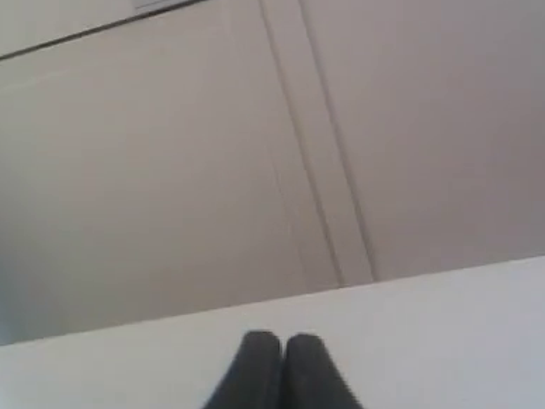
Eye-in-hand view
What's the z-distance of the spot at <322, 69> from the camera?

104.4 cm

What's the z-distance of the spot at <399, 319> from the camera?

67.3 cm

What's the z-distance of the spot at <111, 4> from the camera?

110.0 cm

